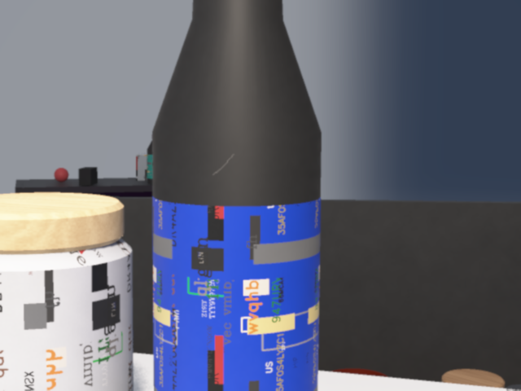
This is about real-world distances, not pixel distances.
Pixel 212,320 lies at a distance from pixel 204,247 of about 2.5 cm.
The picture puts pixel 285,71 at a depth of 29.4 cm.
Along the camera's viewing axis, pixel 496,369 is 143.8 cm out.
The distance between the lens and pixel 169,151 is 29.2 cm.
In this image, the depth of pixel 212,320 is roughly 28.9 cm.
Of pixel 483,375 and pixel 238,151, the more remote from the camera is pixel 483,375.
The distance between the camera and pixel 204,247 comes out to 28.7 cm.
